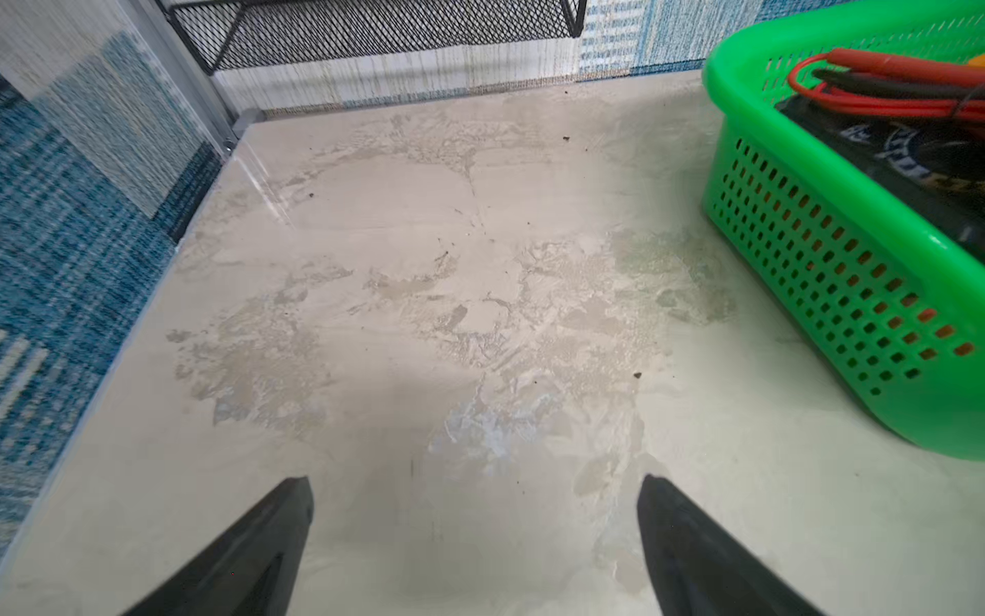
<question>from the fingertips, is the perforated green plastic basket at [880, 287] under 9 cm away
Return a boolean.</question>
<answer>False</answer>
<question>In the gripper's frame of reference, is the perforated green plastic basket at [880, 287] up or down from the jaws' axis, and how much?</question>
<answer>Up by 2.5 cm</answer>
